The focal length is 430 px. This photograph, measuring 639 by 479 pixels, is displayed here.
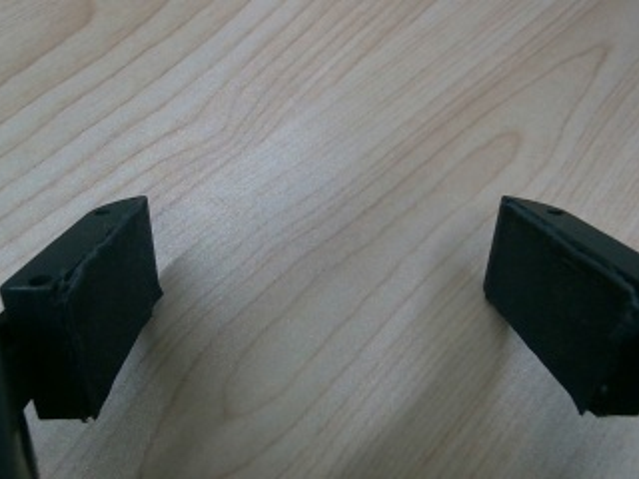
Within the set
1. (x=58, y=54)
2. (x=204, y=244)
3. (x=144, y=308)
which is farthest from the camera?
(x=58, y=54)

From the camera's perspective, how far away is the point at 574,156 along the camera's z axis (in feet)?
0.402

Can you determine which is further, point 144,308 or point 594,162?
point 594,162

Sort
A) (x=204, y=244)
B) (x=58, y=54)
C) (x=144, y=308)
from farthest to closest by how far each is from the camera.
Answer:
(x=58, y=54), (x=204, y=244), (x=144, y=308)

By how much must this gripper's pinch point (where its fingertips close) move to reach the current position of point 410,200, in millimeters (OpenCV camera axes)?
(19, -16, 0)

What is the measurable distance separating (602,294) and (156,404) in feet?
0.268

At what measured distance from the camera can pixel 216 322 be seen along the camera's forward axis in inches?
3.82

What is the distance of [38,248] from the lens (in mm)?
101

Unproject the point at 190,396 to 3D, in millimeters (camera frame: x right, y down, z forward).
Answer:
(-27, 33, 90)

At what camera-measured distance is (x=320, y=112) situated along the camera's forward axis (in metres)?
0.122

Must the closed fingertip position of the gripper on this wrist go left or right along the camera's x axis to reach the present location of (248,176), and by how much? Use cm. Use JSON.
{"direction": "left", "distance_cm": 2.3}

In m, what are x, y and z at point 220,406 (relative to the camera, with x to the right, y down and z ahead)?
(-0.021, 0.035, 0.090)

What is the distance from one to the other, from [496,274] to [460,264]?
0.017 m

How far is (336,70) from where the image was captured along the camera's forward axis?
0.129 metres

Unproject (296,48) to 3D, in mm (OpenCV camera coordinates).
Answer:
(-7, -58, 131)

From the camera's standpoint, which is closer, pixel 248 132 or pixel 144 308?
pixel 144 308

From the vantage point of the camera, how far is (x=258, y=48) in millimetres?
131

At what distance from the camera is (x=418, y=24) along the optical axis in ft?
0.455

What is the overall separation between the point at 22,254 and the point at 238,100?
2.71 inches

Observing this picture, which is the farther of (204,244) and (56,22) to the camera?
(56,22)

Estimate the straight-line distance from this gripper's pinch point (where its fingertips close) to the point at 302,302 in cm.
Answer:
1.7

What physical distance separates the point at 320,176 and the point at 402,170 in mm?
22

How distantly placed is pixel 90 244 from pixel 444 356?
75 millimetres

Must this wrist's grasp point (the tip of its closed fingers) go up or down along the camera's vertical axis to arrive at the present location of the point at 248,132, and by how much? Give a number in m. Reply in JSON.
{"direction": "up", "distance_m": 0.036}

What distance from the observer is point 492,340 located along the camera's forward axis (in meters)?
0.100

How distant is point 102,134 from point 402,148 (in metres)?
0.082

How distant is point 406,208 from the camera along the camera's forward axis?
0.112 m
